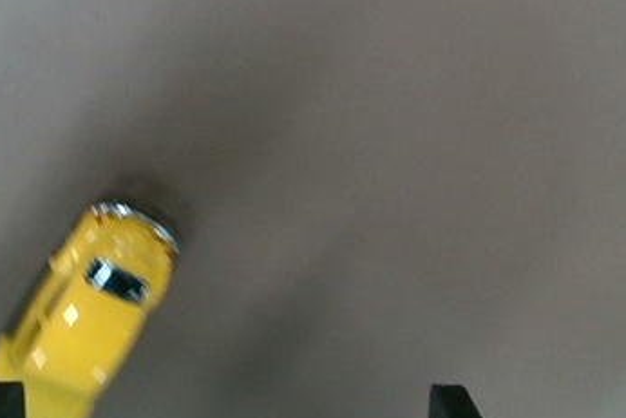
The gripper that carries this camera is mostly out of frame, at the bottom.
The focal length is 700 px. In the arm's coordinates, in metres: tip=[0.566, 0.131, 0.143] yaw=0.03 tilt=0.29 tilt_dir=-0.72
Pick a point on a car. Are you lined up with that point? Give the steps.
Car: at (84, 317)
Spot straight below the gripper: (175, 186)
Offset right in the image ~ -0.042 m
Offset up in the image ~ -0.041 m
Image right, in the arm's axes = (cos(yaw), sin(yaw)) = (cos(0.03), sin(0.03)) = (1.000, 0.030)
Image up, in the arm's axes = (-sin(yaw), cos(yaw)) = (-0.030, 1.000)
Move = offset right * image right + offset up * image up = -0.042 * (1.000, 0.030) + (-0.041) * (-0.030, 1.000) = (-0.041, -0.042) m
New position = tip + move = (0.566, 0.131) + (-0.041, -0.042) = (0.525, 0.089) m
Length of the move = sqrt((-0.041)**2 + (-0.042)**2) = 0.059 m
Lined up (within 0.02 m)? 0.059 >= 0.02, so no
